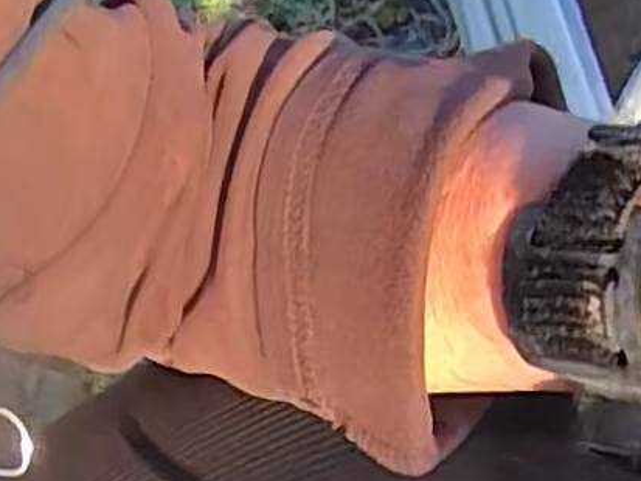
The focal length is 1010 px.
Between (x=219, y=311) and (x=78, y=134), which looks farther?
(x=219, y=311)

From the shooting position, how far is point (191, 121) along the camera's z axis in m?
0.25

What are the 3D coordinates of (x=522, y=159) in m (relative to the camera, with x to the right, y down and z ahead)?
(0.042, -0.017, 0.213)

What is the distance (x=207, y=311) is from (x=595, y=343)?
0.12m

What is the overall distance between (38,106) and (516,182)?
4.20 inches

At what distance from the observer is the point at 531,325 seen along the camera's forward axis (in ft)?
0.65

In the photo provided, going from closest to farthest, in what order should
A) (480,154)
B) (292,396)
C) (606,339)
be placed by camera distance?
(606,339), (480,154), (292,396)

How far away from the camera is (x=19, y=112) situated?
8.74 inches

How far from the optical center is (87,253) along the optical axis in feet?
0.84

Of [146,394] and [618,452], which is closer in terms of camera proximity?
[618,452]

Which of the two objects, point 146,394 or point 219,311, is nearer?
point 219,311

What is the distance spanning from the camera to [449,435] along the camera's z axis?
25.8 cm

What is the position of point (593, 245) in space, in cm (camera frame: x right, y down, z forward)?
(5.1, 0.1, 19.0)

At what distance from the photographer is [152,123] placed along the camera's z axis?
0.25 m

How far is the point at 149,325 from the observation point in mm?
281

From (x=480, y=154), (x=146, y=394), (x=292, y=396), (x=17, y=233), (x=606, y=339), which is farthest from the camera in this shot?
(x=146, y=394)

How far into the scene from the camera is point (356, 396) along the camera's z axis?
0.808 feet

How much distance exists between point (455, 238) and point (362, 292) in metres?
0.03

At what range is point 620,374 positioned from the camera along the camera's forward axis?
19.1cm

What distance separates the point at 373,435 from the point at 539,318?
0.225 feet

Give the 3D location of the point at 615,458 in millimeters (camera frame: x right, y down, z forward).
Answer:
(60, 45, 207)
